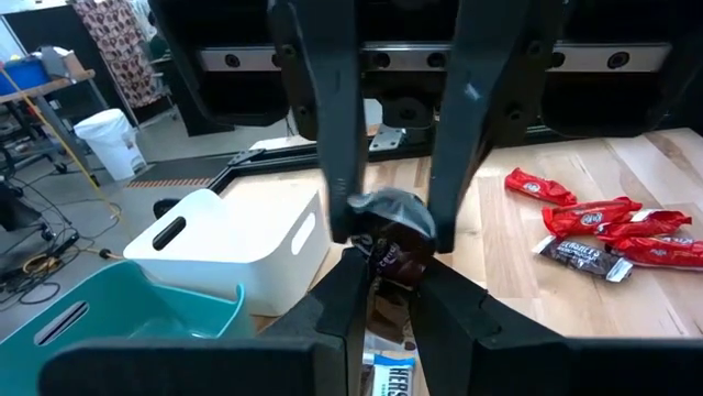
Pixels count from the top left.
point (348,117) vs point (539,109) farther:
Point (539,109)
viewer distance to point (357,131):
9.8 centimeters
foreground pick, point (232,194) vs point (386,372):
Point (386,372)
estimated 3D distance, point (357,131) to point (232,194):
58.0 centimeters
depth to point (374,155):
60.0 centimeters
depth at point (372,282):
9.5 centimeters
3D distance between point (372,282) and point (374,155):
51.6 centimeters
